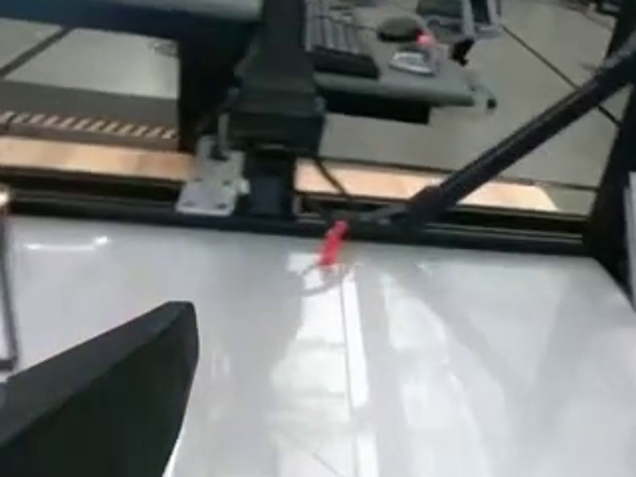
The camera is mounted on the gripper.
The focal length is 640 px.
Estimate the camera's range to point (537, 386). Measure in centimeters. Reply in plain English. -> The camera sees point (537, 386) at a depth of 49.1 cm.
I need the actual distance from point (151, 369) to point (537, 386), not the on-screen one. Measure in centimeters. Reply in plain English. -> From point (151, 369) to point (537, 386) it is 45.5 cm.
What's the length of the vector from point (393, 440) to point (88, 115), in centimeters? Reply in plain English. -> In the real scene, point (393, 440) and point (88, 115) are separated by 271.4 cm, point to point.
